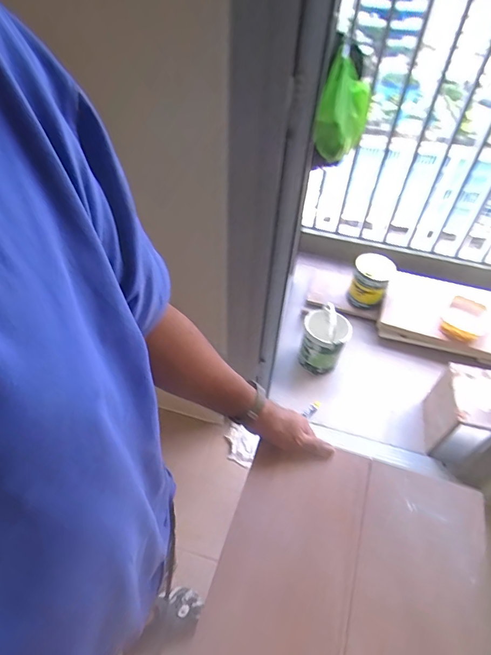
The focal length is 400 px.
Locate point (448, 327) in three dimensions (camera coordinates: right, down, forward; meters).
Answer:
(0.822, -0.001, 1.620)

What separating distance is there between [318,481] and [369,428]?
3.512 ft

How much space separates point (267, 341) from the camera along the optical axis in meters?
1.180

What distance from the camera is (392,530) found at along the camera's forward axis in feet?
1.632

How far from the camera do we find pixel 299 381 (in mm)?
1665

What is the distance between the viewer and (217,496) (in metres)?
1.228

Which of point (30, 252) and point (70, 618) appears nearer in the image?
point (30, 252)

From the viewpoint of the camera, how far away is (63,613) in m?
0.250

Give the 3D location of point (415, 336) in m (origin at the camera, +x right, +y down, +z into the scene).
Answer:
(0.695, 0.039, 1.634)

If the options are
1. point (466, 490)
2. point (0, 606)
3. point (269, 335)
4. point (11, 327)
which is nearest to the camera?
point (11, 327)

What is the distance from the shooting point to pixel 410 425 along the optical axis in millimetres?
1452

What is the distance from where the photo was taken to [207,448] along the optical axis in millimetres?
1322

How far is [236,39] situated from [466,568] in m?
0.772

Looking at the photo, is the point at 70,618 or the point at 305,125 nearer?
the point at 70,618

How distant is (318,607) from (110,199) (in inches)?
18.43

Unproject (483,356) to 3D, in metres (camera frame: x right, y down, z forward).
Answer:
(0.949, 0.115, 1.595)

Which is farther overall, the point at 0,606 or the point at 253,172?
the point at 253,172

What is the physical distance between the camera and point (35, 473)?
0.658 feet

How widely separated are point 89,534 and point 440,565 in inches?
16.56

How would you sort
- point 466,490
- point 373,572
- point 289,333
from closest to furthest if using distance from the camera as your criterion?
point 373,572 → point 466,490 → point 289,333

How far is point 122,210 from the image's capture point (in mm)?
268

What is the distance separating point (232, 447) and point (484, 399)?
827 mm

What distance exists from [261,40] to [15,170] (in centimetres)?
52.0
